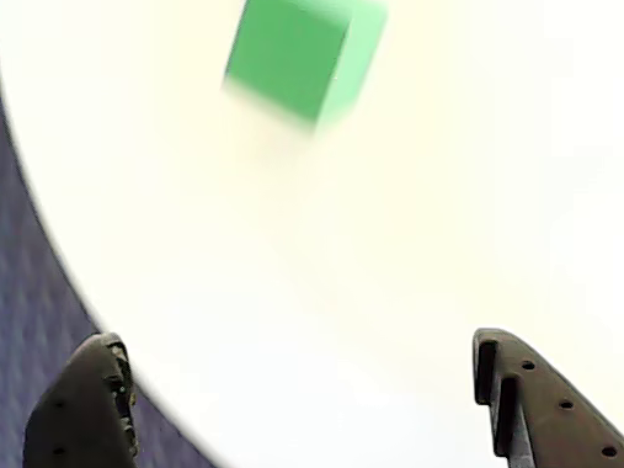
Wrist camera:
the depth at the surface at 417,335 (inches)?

Roughly 6.0 inches.

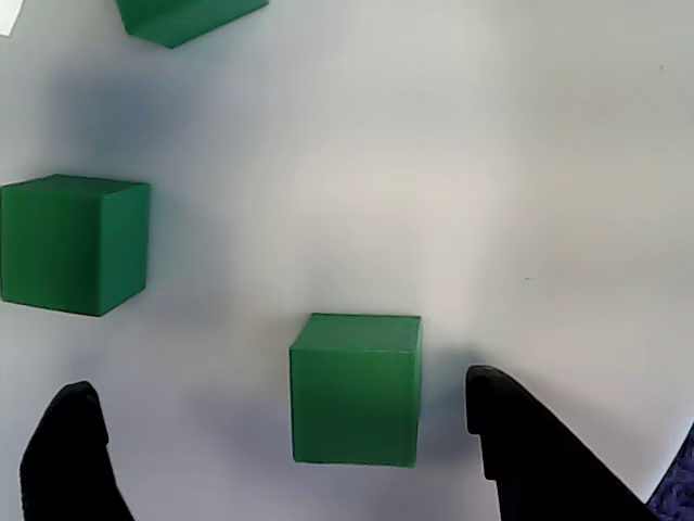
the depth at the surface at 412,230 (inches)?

Roughly 4.3 inches.

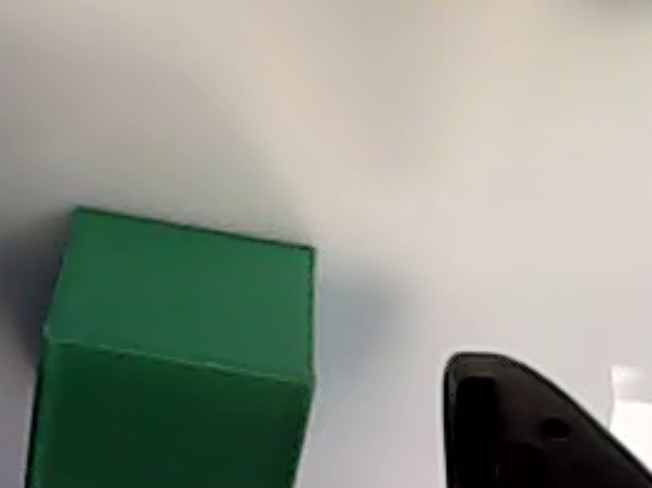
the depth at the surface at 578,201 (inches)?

Roughly 4.2 inches.

